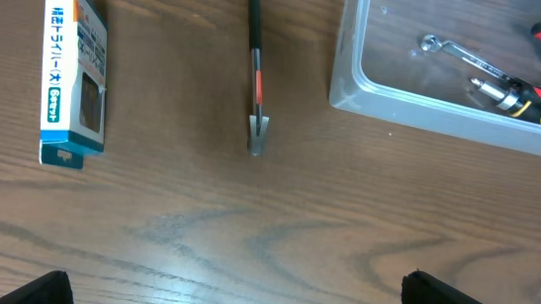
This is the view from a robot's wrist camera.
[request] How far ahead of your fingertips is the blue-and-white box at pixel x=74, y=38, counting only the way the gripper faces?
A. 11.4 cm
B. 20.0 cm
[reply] B
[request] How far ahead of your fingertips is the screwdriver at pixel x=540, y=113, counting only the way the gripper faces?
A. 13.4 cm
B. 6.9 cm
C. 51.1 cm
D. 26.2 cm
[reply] D
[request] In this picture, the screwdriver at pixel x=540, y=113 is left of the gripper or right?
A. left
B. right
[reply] B
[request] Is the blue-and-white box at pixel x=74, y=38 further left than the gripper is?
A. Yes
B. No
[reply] A
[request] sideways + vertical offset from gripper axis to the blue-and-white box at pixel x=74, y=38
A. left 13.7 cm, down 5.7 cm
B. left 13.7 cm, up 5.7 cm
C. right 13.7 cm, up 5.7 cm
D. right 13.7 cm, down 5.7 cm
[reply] B
